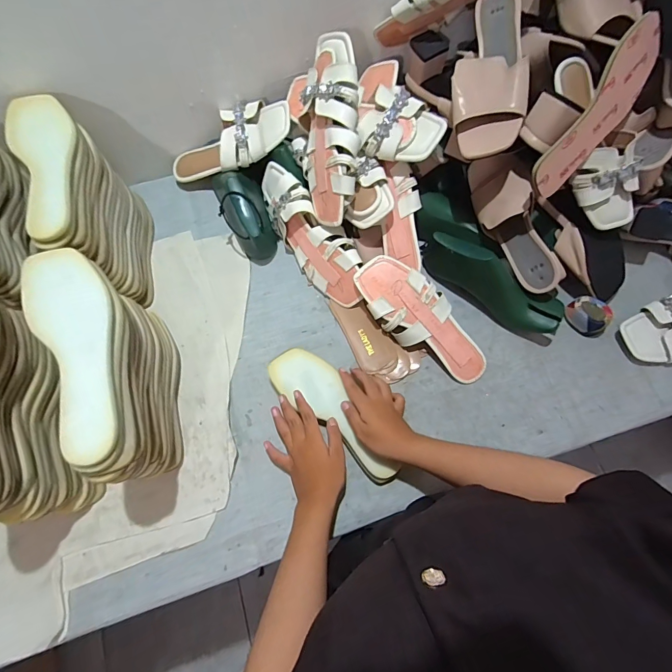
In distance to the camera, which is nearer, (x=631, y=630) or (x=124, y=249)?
(x=631, y=630)

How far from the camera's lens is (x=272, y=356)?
2.048 ft

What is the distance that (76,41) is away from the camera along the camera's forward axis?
19.94 inches

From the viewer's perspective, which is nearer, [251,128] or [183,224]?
[251,128]

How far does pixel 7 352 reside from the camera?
0.46 metres

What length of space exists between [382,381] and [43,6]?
62.6 cm

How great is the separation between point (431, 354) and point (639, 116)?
44.6 cm

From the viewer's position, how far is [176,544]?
0.53m

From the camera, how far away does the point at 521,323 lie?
23.60 inches

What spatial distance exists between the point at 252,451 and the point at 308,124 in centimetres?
49.8

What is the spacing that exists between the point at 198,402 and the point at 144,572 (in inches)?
8.91

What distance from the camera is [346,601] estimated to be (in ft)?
0.84

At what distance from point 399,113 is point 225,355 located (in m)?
0.45

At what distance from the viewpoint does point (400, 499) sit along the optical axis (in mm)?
535

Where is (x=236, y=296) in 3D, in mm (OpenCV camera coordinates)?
(-165, -67, 650)

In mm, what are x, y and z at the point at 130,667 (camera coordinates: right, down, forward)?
(-580, 938, 1120)

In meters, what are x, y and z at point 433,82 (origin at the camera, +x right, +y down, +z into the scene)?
(0.162, -0.418, 0.626)

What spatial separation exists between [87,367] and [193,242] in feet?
1.11

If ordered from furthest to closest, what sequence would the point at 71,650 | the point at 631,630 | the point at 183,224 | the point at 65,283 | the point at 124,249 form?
the point at 71,650 > the point at 183,224 > the point at 124,249 > the point at 65,283 > the point at 631,630

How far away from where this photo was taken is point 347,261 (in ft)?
1.95

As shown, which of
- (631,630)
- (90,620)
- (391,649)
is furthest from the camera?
(90,620)

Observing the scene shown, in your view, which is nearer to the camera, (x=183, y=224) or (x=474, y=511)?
(x=474, y=511)

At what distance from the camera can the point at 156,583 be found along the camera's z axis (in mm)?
513
